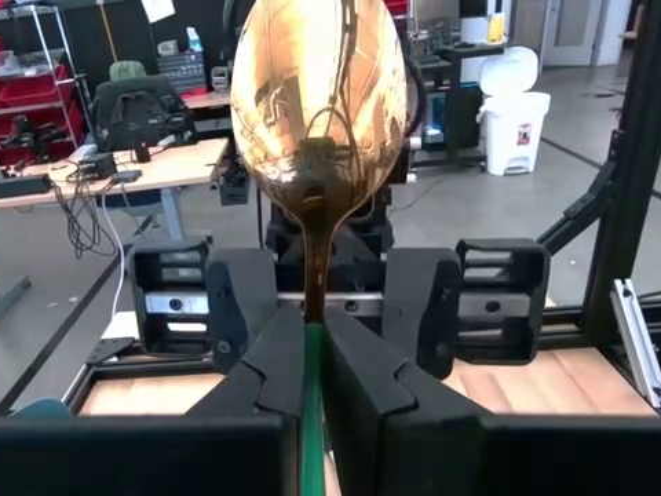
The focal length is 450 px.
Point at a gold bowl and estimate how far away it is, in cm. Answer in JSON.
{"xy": [316, 110], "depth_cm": 9.8}
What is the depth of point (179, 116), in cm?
253.6
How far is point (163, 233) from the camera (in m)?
3.053
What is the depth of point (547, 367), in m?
0.588
